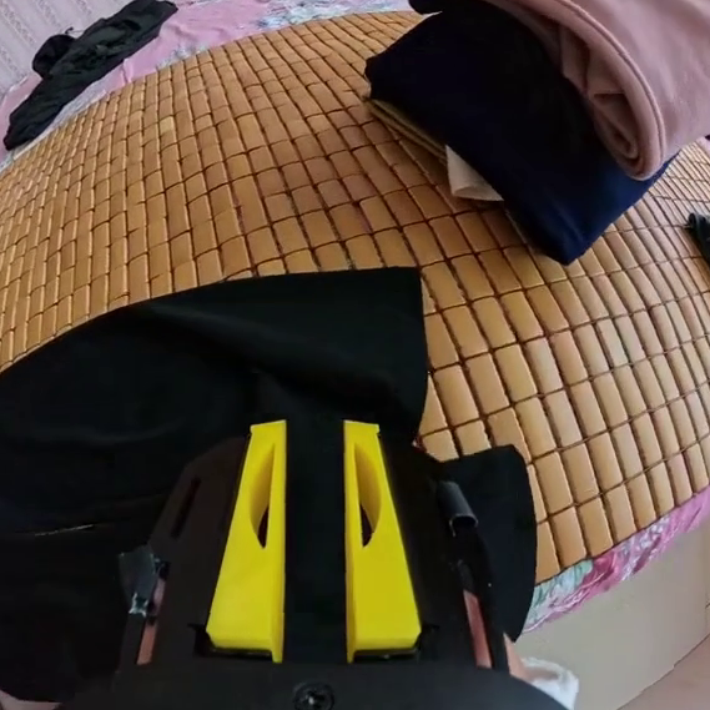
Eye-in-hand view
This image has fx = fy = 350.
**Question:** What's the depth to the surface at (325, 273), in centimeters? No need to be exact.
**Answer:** 27

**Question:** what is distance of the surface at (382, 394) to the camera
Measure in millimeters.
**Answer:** 227

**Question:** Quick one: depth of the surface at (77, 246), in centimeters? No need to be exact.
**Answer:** 32

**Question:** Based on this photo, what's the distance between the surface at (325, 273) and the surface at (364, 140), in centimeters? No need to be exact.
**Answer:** 18

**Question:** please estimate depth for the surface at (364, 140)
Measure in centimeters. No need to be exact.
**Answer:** 33

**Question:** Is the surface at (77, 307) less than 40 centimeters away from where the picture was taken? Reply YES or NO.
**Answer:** YES

